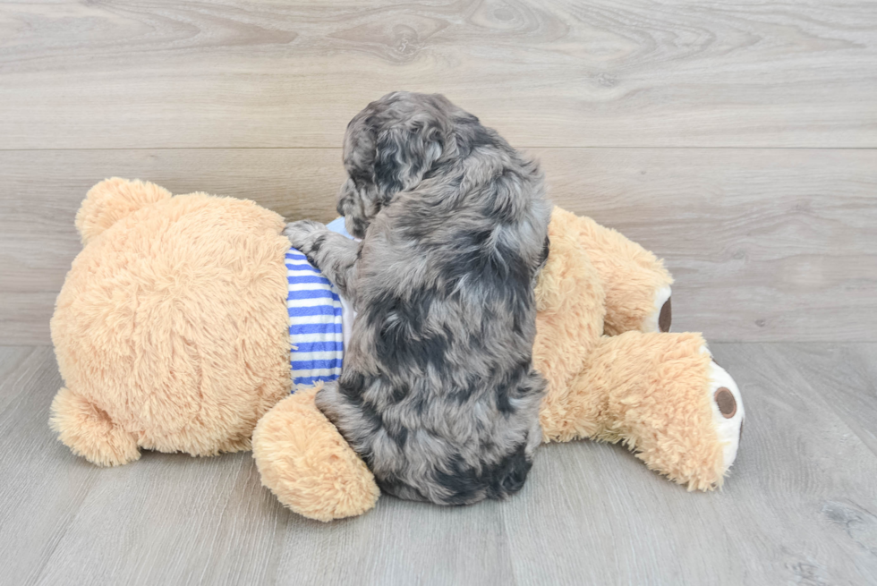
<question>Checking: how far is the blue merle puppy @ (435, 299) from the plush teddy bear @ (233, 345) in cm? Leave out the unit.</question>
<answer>17.1</answer>
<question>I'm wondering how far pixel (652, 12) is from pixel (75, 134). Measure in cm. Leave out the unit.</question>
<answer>52.1</answer>
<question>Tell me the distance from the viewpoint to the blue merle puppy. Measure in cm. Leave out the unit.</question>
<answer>59.8</answer>
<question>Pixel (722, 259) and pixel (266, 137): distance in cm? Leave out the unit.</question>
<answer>45.0</answer>
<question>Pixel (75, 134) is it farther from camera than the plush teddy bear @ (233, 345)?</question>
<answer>Yes.</answer>
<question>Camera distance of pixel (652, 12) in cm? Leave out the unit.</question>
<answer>76.4</answer>
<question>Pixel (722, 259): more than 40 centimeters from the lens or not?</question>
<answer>Yes.</answer>
